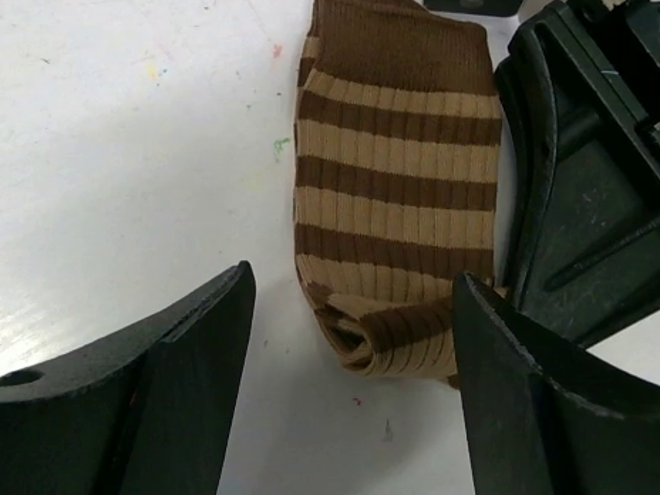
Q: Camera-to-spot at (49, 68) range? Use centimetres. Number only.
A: 18.8
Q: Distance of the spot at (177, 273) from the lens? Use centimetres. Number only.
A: 18.5
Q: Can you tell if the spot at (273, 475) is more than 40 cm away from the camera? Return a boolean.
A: False
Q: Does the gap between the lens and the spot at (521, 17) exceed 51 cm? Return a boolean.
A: False
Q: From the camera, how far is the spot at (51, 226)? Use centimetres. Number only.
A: 17.7
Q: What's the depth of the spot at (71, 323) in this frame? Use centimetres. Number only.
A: 17.2
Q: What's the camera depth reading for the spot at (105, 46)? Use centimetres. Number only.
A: 19.6
